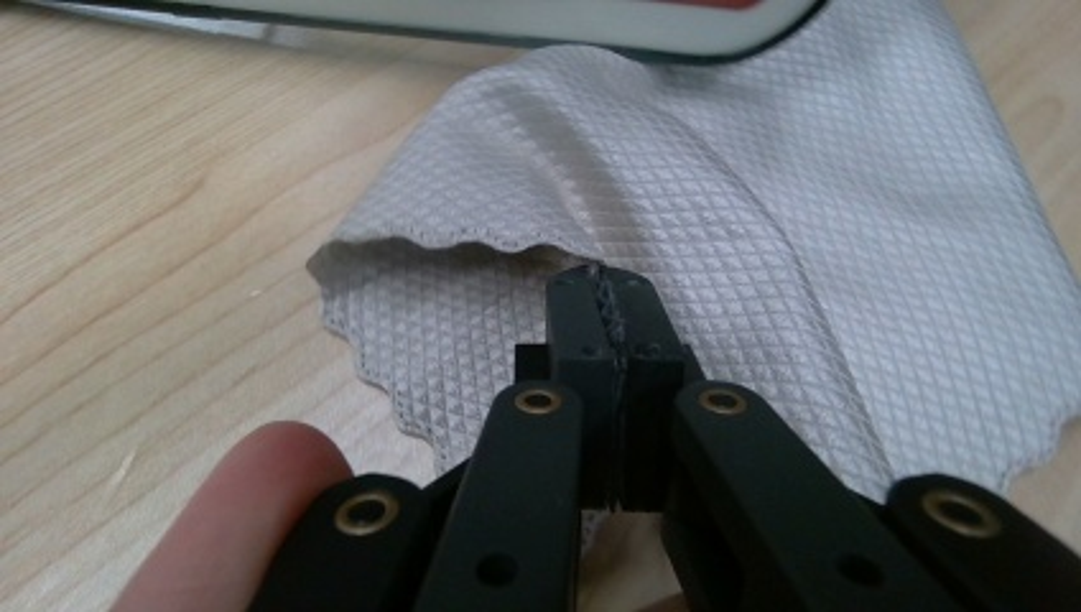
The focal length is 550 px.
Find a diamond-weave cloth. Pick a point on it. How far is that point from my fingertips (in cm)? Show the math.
Where the fingertips would meet: at (590, 337), depth ≈ 11.2 cm
Diamond-weave cloth: at (817, 230), depth ≈ 12.7 cm
Forward = object depth − fingertip depth = 12.7 − 11.2 = 1.5 cm
Right of the fingertips ≈ 5.4 cm
Down from the fingertips ≈ -2.4 cm
Total distance = √(forward² + right² + down²) = √(1.5² + 5.4² + (-2.4)²) = 6.1 cm
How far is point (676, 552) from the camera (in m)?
0.074
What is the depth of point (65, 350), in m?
0.108
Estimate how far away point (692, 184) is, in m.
0.109
